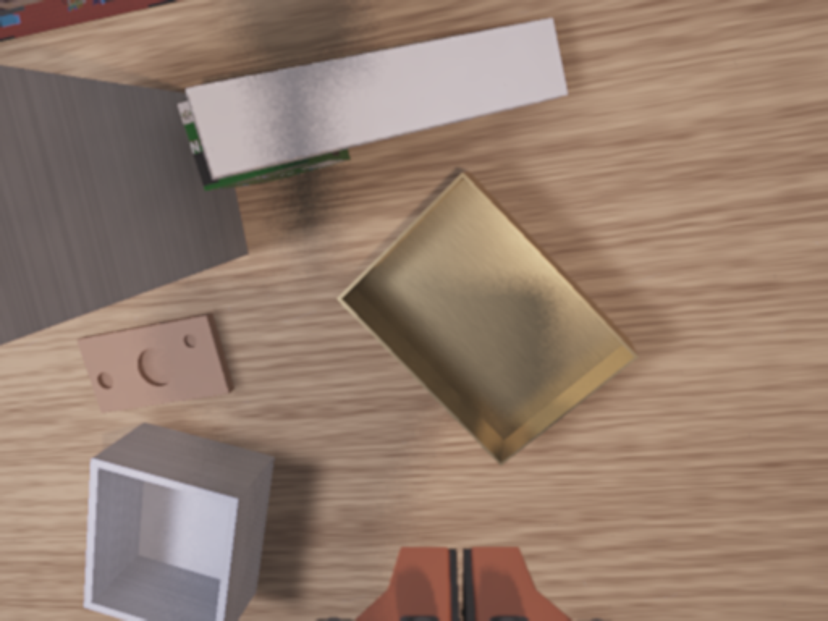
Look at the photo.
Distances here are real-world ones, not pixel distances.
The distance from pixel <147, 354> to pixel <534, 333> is 30.3 cm.
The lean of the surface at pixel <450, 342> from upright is 90°.
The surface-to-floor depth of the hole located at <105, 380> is 0.6 cm.
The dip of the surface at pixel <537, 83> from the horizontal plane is 31°.
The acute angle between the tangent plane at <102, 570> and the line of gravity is 0°.
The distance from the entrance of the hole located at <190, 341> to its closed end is 0.4 cm.
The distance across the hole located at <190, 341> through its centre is 1.1 cm.
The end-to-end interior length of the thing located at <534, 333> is 15.7 cm.
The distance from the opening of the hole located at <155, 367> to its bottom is 0.7 cm.
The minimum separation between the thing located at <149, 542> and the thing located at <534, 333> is 14.9 cm.
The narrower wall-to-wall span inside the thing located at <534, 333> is 11.5 cm.
